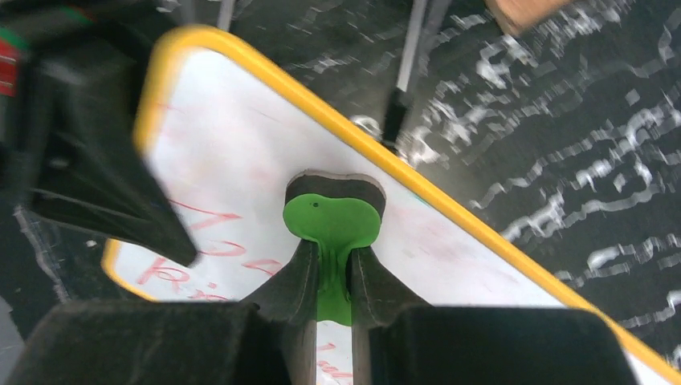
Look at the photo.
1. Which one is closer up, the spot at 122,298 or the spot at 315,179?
The spot at 315,179.
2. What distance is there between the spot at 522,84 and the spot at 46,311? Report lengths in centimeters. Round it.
approx 45 centimetres
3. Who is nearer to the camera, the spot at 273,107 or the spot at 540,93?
Closer: the spot at 273,107
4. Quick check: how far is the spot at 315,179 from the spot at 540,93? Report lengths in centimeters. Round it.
Close to 24 centimetres.
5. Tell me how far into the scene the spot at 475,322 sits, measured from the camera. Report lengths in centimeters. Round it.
3 centimetres.
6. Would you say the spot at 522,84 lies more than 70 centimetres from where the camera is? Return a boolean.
False
